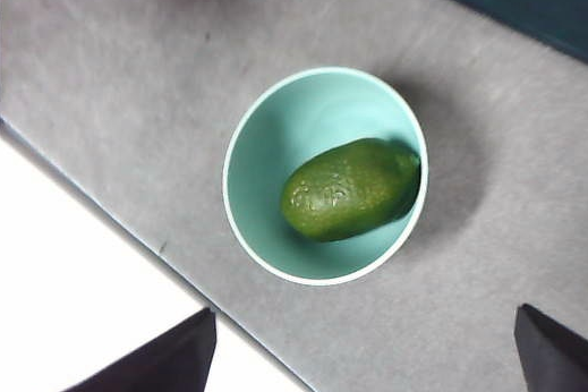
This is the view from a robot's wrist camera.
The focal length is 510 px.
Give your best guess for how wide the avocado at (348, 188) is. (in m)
~0.049 m.
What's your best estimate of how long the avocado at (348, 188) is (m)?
~0.083 m.
